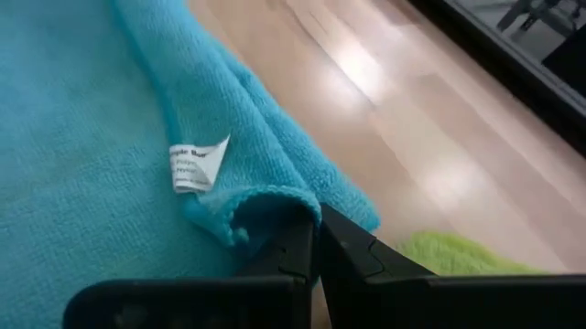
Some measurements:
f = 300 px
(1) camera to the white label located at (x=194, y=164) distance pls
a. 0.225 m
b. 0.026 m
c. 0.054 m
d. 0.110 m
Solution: d
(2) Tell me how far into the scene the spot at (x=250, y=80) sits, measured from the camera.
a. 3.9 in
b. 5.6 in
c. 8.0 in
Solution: b
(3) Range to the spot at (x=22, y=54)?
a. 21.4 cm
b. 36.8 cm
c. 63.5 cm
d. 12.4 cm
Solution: d
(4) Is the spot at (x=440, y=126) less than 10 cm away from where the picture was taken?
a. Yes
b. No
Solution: b
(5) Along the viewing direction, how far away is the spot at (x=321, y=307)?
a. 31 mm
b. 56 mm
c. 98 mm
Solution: c
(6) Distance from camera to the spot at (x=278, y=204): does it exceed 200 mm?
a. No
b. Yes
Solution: a
